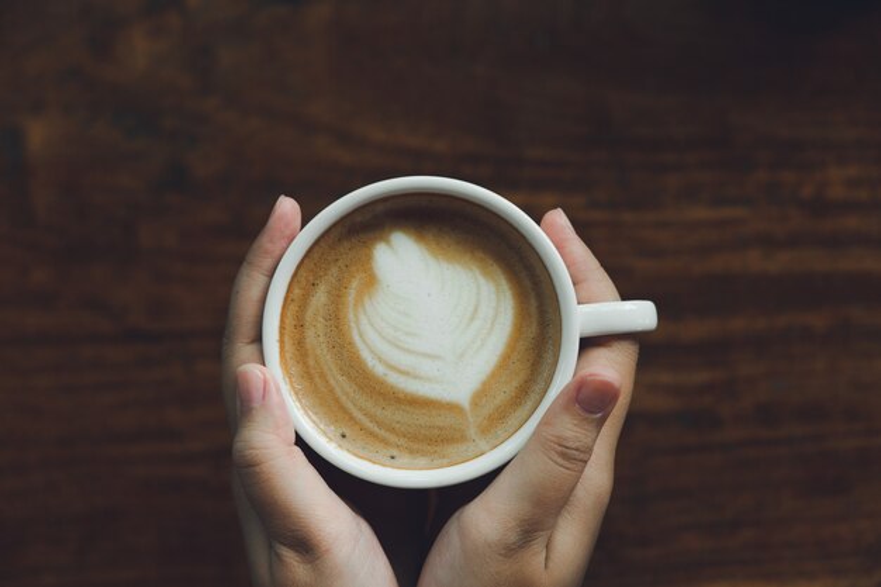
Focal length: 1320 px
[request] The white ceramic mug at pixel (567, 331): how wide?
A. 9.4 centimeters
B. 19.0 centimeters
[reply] A
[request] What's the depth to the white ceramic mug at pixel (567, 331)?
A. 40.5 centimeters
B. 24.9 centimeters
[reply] A
